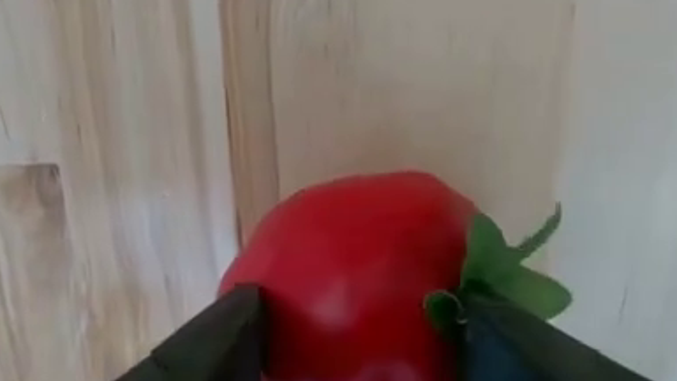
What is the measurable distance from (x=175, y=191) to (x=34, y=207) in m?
0.037

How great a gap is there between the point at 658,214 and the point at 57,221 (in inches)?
6.51

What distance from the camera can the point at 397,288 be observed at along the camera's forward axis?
0.317ft

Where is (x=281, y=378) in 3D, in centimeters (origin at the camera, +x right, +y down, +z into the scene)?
(-1.0, 3.3, 9.8)

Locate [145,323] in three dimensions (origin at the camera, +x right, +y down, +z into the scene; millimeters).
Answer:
(-55, 38, 157)

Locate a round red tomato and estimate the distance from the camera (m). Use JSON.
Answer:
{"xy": [349, 306], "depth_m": 0.095}

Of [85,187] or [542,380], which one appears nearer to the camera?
[542,380]

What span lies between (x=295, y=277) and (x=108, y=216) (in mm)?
72

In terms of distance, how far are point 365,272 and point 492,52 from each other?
0.078 meters

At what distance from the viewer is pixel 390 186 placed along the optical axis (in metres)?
0.114

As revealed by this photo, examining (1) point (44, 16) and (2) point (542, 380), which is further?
(1) point (44, 16)

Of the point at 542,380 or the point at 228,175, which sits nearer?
the point at 542,380

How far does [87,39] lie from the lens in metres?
0.135

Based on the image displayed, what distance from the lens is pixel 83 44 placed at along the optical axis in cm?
13.5

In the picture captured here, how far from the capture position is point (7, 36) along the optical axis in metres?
0.132

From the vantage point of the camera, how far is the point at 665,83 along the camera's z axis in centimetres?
15.4

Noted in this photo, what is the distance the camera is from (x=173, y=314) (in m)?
0.157

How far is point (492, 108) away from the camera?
151 mm
